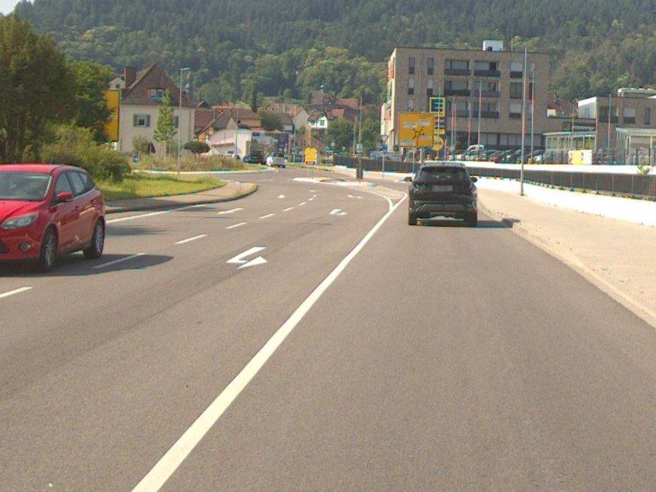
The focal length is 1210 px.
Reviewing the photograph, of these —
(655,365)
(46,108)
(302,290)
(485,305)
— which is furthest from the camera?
(46,108)

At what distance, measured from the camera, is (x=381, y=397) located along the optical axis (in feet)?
27.5

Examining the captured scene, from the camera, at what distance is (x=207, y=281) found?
16730 millimetres

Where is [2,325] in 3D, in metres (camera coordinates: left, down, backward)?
(3.13, 0.72, -12.25)

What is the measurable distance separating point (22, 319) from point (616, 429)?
284 inches

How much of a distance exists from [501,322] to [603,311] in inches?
63.1

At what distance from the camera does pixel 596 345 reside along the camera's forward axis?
35.5 ft

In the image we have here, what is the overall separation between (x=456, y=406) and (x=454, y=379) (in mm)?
1145

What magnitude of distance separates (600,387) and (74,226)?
11849 mm

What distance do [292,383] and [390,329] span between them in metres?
3.05

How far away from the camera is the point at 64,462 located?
665 cm

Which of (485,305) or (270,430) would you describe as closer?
(270,430)

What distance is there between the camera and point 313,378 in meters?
9.14

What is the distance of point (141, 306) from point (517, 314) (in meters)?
4.15

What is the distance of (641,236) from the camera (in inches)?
1070

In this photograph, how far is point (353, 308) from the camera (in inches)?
540

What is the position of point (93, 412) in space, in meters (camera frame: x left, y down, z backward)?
(1.48, 1.01, -8.02)

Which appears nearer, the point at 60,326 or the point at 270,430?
the point at 270,430

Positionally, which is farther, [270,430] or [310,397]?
[310,397]

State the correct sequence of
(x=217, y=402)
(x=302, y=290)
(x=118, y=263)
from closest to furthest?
1. (x=217, y=402)
2. (x=302, y=290)
3. (x=118, y=263)

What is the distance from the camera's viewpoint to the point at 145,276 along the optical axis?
17665mm

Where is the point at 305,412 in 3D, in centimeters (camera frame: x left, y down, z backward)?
(13, 101, -789)

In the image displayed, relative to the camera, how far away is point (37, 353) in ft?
33.9
